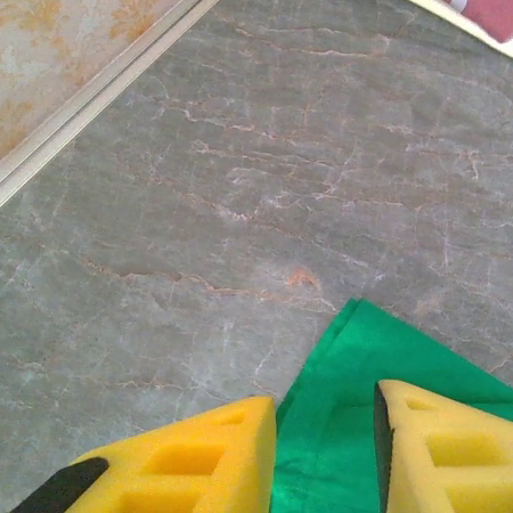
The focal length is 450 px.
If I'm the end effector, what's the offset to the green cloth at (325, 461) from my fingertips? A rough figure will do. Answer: Estimate: 0.00 metres right, 0.12 metres down and 0.08 metres forward.
